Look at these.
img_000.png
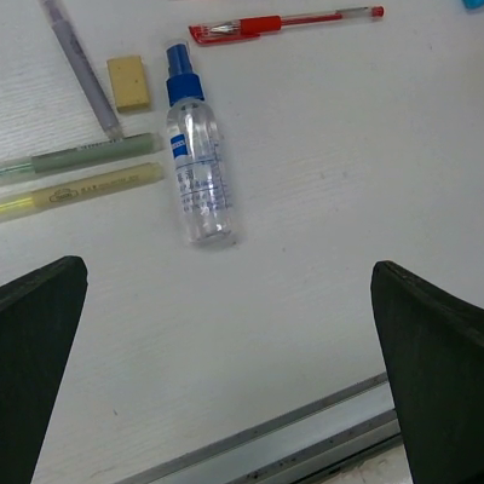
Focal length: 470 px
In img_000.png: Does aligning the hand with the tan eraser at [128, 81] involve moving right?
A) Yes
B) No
B)
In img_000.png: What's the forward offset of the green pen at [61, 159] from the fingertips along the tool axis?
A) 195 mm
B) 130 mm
B)
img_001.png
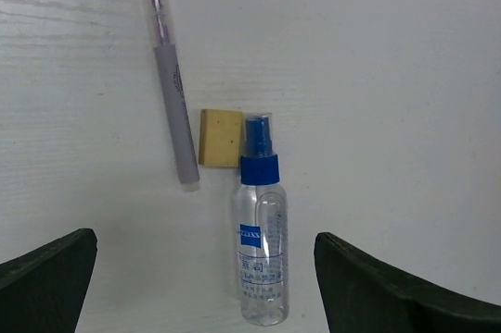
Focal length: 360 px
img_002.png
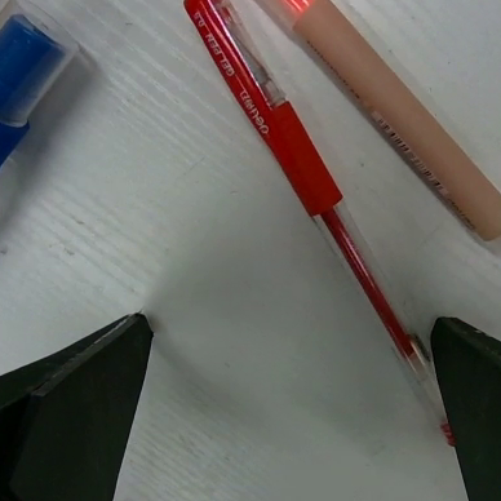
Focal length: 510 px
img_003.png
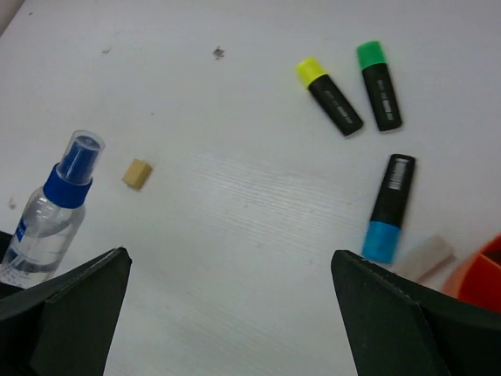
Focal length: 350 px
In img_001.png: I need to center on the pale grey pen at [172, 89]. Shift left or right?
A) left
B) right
A)
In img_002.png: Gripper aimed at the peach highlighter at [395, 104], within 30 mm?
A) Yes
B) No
B)
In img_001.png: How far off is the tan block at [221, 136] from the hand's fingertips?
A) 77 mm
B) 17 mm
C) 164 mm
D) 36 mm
A)
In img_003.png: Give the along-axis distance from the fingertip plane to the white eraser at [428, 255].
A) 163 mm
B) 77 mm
B)
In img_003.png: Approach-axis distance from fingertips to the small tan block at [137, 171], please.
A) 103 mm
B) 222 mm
B)
